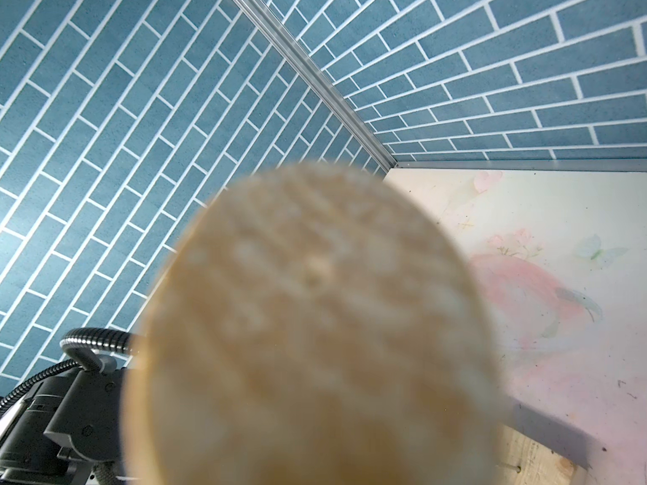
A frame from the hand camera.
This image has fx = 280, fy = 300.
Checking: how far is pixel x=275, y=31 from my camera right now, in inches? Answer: 27 in
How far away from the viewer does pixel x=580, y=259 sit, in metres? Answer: 0.38 m
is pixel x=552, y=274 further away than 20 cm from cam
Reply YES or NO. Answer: YES
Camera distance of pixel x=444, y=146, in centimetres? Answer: 66 cm
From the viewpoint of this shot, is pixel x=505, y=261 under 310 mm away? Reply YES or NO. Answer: NO
